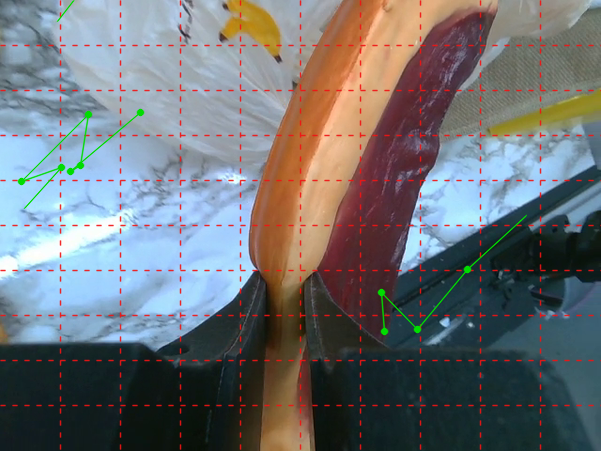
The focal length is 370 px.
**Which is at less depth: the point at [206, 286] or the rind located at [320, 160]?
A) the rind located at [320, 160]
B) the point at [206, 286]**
A

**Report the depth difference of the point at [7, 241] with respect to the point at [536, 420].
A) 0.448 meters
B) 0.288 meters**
B

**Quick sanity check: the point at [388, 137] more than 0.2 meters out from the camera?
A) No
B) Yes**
A

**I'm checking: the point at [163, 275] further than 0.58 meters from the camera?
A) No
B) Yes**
A

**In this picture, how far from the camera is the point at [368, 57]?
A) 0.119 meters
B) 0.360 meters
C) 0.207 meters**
A

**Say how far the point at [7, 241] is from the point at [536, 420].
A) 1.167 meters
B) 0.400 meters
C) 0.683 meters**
B

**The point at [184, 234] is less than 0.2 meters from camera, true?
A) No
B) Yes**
A

